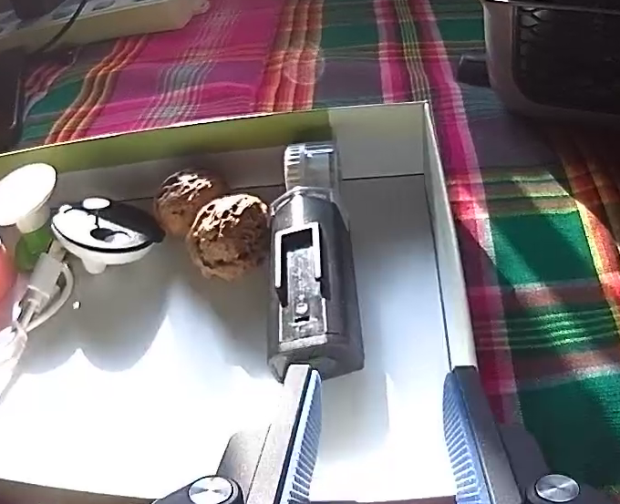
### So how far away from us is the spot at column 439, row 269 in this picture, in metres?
0.18 metres

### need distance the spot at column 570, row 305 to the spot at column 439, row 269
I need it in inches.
2 inches

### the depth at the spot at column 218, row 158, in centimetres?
22 centimetres

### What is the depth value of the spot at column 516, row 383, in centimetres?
16 centimetres

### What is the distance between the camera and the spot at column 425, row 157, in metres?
0.21 metres

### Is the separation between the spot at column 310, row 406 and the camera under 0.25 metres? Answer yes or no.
Yes

